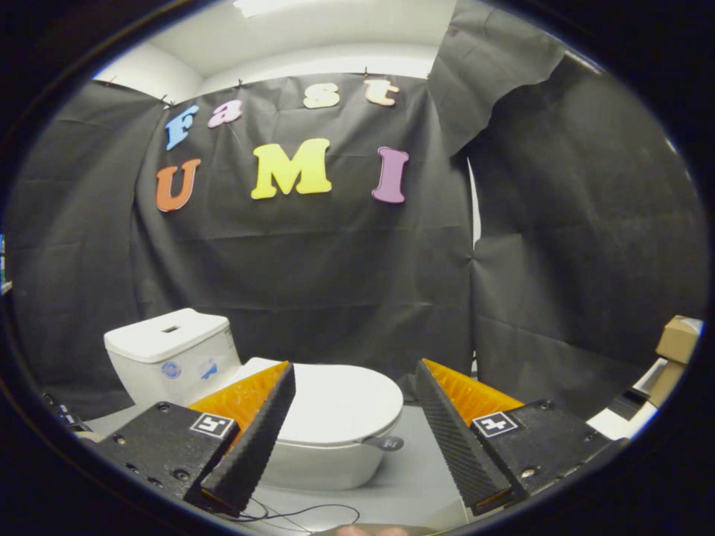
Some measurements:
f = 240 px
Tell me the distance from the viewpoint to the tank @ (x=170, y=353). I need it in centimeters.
34.1

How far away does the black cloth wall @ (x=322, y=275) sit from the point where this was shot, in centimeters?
110.9

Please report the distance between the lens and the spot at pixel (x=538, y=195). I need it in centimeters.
55.6

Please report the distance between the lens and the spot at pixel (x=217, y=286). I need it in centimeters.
110.3

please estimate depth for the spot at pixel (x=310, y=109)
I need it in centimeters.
99.3

